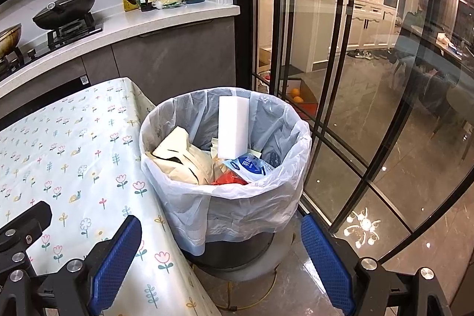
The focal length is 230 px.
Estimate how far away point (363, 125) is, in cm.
56.9
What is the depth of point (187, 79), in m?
0.931
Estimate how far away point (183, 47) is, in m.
0.825
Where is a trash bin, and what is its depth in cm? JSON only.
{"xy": [228, 205], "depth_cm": 24.9}
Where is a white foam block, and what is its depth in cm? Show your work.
Pixel: (233, 127)
Edges: (232, 158), (234, 95)
Size in pixels = sqrt((234 - 232)^2 + (158 - 95)^2) = 63 px
True size: about 10.0 cm
Distance = focal length * true size / size in pixels = 230 * 10.0 / 63 = 36.5 cm
